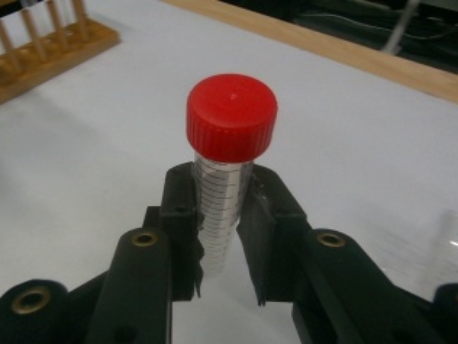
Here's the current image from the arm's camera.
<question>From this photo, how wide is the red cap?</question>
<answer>1.7 cm</answer>
